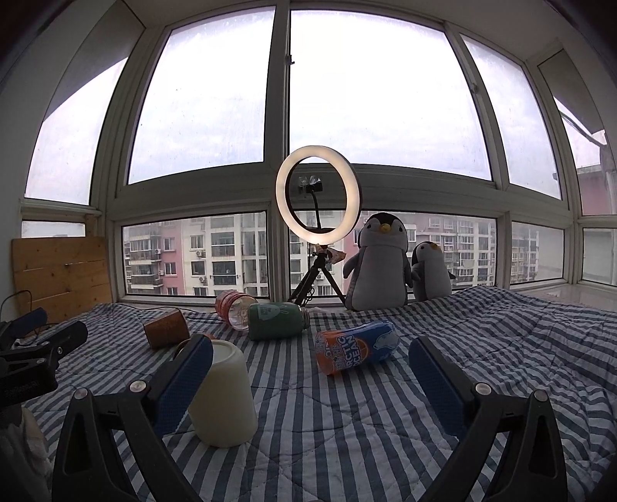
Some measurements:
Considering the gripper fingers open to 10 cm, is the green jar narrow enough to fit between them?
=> Yes.
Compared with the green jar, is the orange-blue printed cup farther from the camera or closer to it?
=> Closer.
